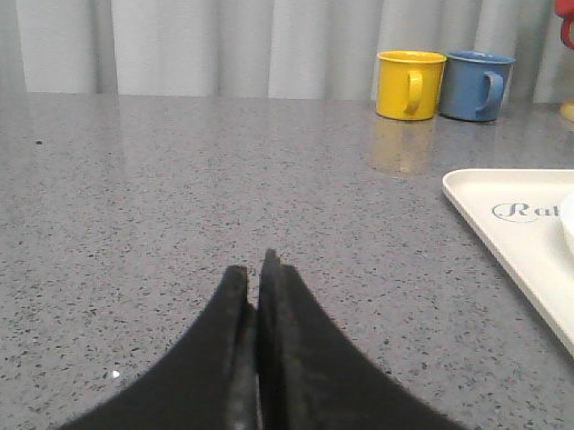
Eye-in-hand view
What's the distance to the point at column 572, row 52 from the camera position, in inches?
It's 27.7 inches away.
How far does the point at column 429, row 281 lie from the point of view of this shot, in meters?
Roughly 0.305 meters.
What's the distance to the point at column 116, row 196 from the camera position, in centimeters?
The depth is 39.6 centimeters.
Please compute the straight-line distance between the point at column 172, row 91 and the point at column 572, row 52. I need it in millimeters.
approx 512 millimeters
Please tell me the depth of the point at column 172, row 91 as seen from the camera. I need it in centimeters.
The point at column 172, row 91 sits about 69.2 centimeters away.
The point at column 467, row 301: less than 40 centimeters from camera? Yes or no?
Yes.
